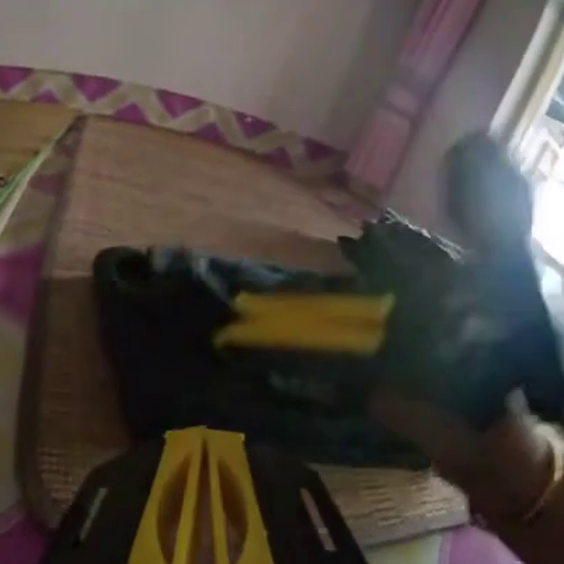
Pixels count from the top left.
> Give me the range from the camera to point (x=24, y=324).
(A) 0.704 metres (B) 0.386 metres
B
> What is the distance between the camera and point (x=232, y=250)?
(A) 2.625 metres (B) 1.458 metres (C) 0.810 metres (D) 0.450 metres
C
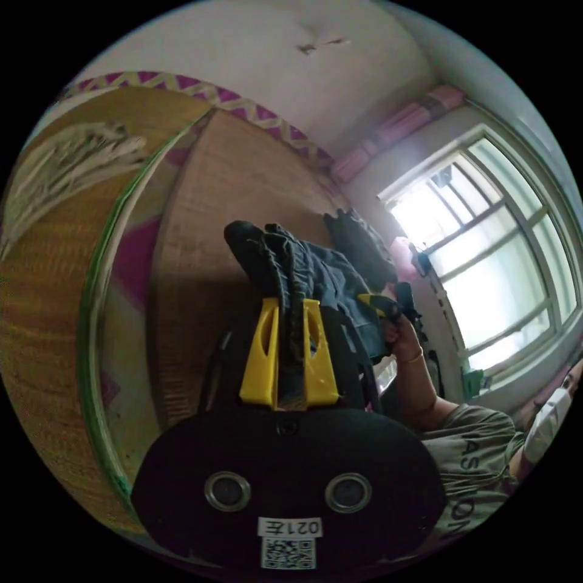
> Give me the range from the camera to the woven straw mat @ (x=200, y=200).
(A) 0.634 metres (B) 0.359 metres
B
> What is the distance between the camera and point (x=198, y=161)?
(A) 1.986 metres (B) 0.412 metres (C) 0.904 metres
B
